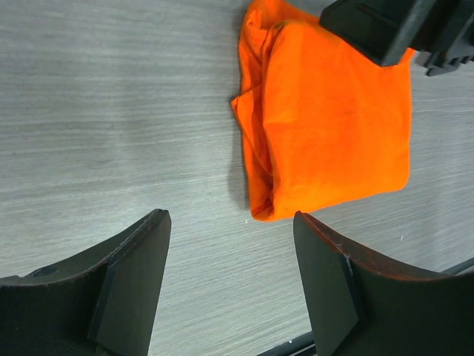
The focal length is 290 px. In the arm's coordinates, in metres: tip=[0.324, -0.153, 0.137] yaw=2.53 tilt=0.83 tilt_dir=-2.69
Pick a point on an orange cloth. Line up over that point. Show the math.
Orange cloth: at (323, 115)
Spot straight below the gripper: (168, 179)
Offset right in the picture ≈ 0.140 m
Offset up in the picture ≈ 0.056 m
Picture right, in the arm's axes = (cos(yaw), sin(yaw)) = (cos(2.53), sin(2.53)) = (-0.819, 0.574)
Picture up, in the arm's axes = (-sin(yaw), cos(yaw)) = (-0.574, -0.819)
Move = offset right * picture right + offset up * picture up = 0.140 * (-0.819, 0.574) + 0.056 * (-0.574, -0.819) = (-0.147, 0.034) m
New position = tip + move = (0.324, -0.153) + (-0.147, 0.034) = (0.177, -0.119) m
Length of the move = sqrt((-0.147)^2 + 0.034^2) = 0.151 m
Lined up before moving (within 0.02 m)? 0.151 >= 0.02, so no
